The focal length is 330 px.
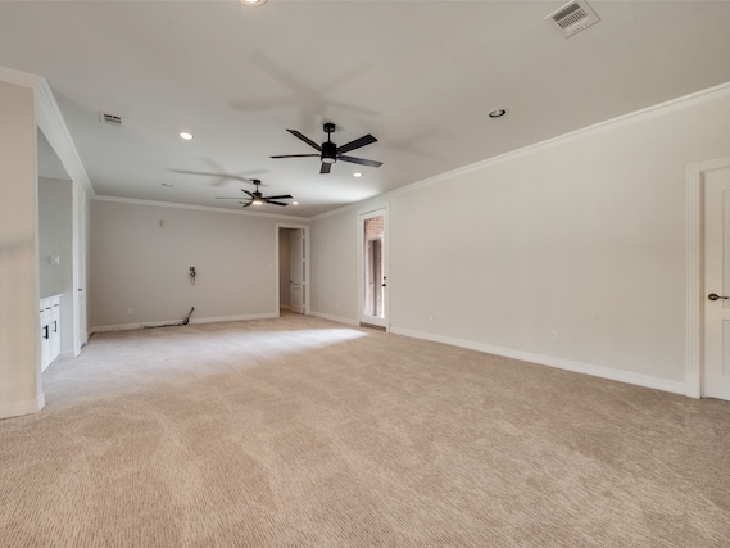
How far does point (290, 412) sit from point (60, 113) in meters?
3.66

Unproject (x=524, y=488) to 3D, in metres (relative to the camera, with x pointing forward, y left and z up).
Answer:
(1.76, -0.85, -1.14)

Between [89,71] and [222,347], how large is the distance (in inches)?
146

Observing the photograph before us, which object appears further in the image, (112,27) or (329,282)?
(329,282)

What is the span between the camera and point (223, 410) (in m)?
2.72

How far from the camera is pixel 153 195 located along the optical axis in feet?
21.3

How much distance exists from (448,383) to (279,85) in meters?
3.22

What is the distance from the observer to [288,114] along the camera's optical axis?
10.6 feet

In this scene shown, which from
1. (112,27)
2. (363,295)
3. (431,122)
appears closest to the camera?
(112,27)

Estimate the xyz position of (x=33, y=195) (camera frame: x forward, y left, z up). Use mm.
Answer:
(2615, 2697, 636)

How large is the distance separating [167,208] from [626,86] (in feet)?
26.0

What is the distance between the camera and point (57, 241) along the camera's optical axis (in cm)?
418

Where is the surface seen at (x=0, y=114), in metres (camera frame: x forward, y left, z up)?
(2.51, 2.86, 1.25)

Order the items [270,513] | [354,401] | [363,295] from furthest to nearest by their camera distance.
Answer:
[363,295] > [354,401] > [270,513]

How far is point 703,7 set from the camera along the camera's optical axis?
2.04 meters

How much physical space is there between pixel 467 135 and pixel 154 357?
16.2 ft

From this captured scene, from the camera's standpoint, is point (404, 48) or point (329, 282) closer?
point (404, 48)

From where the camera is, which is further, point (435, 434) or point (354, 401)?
point (354, 401)

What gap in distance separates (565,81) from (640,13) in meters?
0.70

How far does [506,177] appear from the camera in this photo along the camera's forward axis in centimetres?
447

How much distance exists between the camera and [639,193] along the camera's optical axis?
336 centimetres

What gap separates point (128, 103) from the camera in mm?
3021

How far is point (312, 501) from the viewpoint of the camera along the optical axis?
1.64 meters
